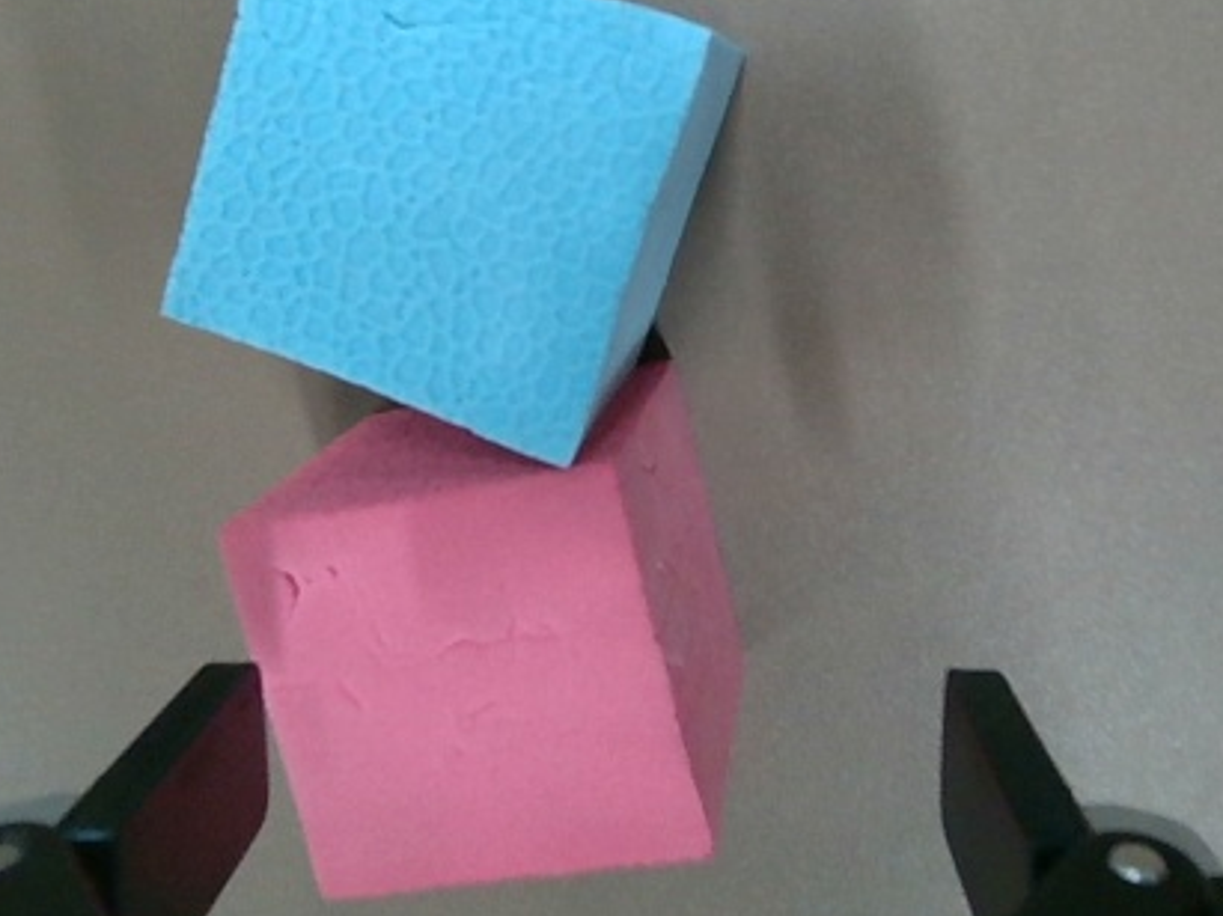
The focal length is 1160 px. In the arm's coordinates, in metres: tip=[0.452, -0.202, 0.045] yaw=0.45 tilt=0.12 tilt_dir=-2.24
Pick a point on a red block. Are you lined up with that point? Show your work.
Red block: at (498, 673)
Spot straight below the gripper: (603, 734)
Offset right in the image ≈ -0.013 m
Offset up in the image ≈ 0.012 m
Image right, in the arm's axes = (cos(yaw), sin(yaw)) = (cos(0.45), sin(0.45)) = (0.900, 0.435)
Image up, in the arm's axes = (-sin(yaw), cos(yaw)) = (-0.435, 0.900)
Move = offset right × image right + offset up × image up = -0.013 × (0.900, 0.435) + 0.012 × (-0.435, 0.900) = (-0.017, 0.005) m
Goal = tip + move = (0.452, -0.202) + (-0.017, 0.005) = (0.435, -0.197) m
Distance to move = √((-0.017)² + 0.005²) = 0.018 m
Lined up (within 0.02 m)? 0.018 < 0.02, so yes
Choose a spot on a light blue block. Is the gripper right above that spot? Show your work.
Light blue block: at (441, 215)
Spot straight below the gripper: (603, 734)
Offset right in the image ≈ -0.017 m
Offset up in the image ≈ 0.076 m
Image right, in the arm's axes = (cos(yaw), sin(yaw)) = (cos(0.45), sin(0.45)) = (0.900, 0.435)
Image up, in the arm's axes = (-sin(yaw), cos(yaw)) = (-0.435, 0.900)
Move = offset right × image right + offset up × image up = -0.017 × (0.900, 0.435) + 0.076 × (-0.435, 0.900) = (-0.048, 0.061) m
Goal = tip + move = (0.452, -0.202) + (-0.048, 0.061) = (0.404, -0.141) m
Distance to move = √((-0.048)² + 0.061²) = 0.078 m
Lined up (within 0.02 m)? 0.078 ≥ 0.02, so no
